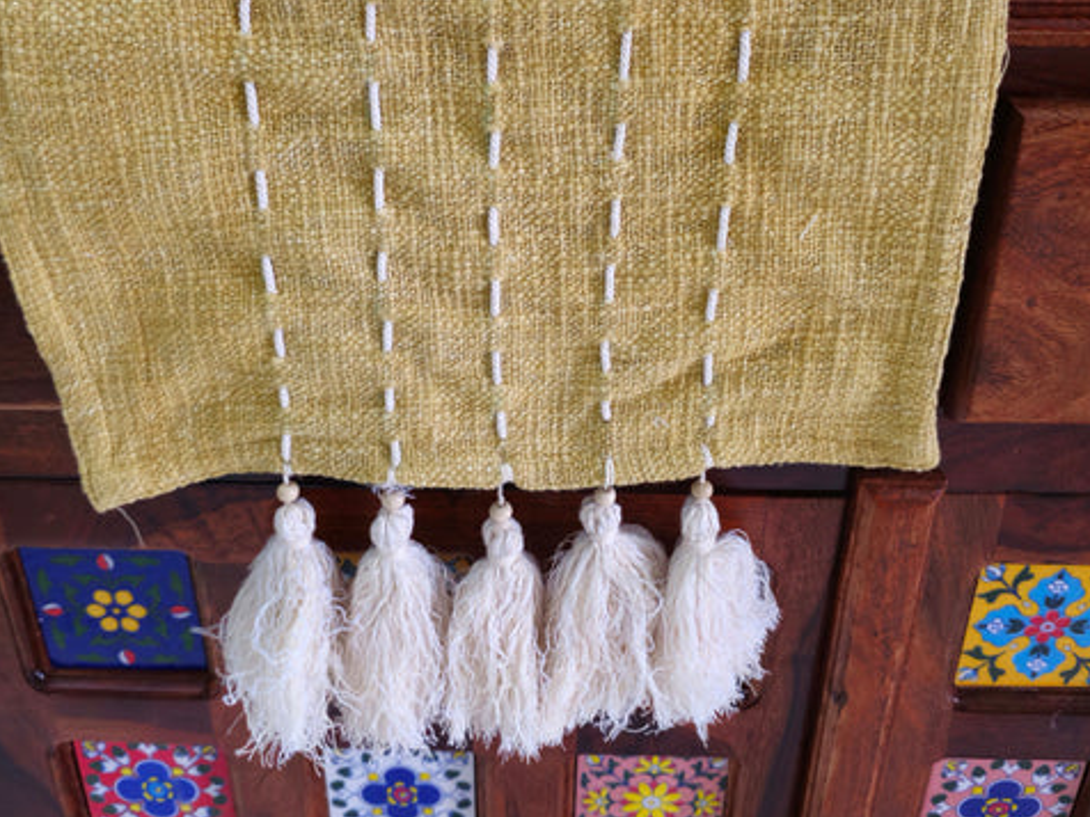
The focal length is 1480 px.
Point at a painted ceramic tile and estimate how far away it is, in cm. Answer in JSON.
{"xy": [115, 607], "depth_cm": 67.6}
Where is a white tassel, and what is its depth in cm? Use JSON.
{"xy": [285, 637], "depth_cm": 61.2}
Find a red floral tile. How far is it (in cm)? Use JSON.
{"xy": [649, 802], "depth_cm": 72.3}
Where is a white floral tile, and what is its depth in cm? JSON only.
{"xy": [401, 797], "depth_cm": 72.6}
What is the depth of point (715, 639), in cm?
61.8
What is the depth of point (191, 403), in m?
0.585
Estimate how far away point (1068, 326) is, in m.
0.577
